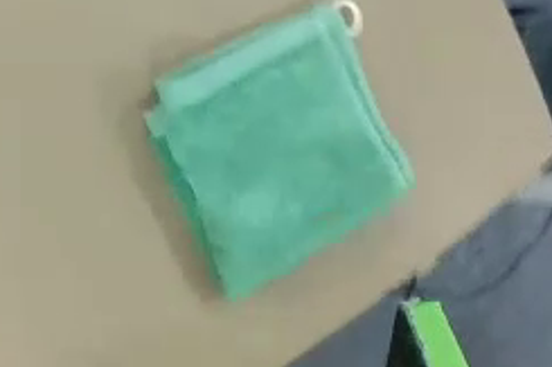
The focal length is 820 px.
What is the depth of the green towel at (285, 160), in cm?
63.4
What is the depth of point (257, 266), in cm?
59.5
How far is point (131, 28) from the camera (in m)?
0.603
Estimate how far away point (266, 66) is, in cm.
61.6
